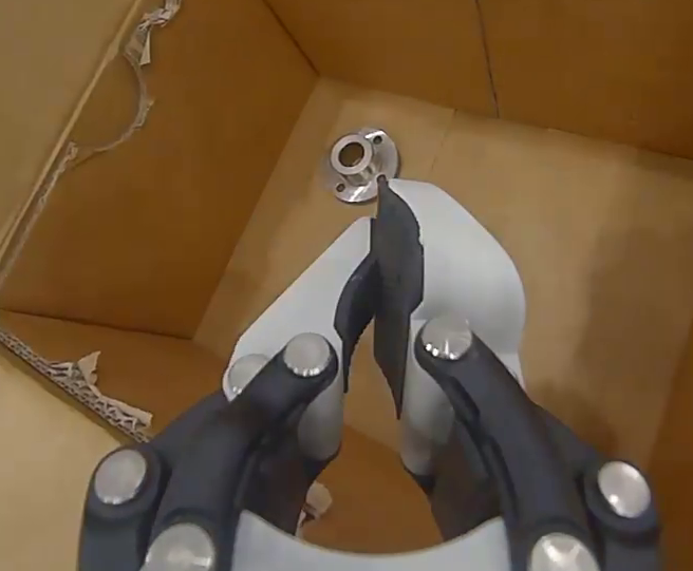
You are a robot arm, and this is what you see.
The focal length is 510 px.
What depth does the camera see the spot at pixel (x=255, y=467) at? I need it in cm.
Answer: Maybe 7.8 cm.
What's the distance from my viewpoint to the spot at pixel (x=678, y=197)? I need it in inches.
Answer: Roughly 10.6 in from the viewpoint.
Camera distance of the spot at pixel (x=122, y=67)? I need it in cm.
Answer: The depth is 25.1 cm.
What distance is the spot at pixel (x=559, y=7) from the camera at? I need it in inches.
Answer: I'd say 7.6 in.
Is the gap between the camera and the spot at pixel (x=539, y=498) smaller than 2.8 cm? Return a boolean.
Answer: False
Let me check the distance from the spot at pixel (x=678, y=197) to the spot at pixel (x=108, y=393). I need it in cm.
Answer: The distance is about 30.4 cm.
